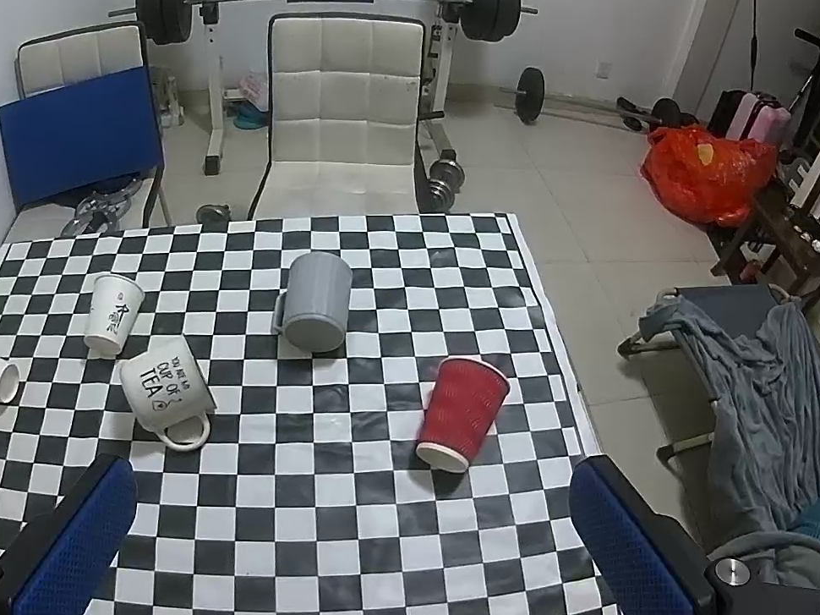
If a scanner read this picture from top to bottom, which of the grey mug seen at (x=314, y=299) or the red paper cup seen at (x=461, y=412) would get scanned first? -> the grey mug
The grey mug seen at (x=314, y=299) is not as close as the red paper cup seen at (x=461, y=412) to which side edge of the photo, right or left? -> right
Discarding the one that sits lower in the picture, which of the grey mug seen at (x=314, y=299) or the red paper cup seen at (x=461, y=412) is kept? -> the grey mug
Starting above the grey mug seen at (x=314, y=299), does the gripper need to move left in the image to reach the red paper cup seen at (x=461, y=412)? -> no
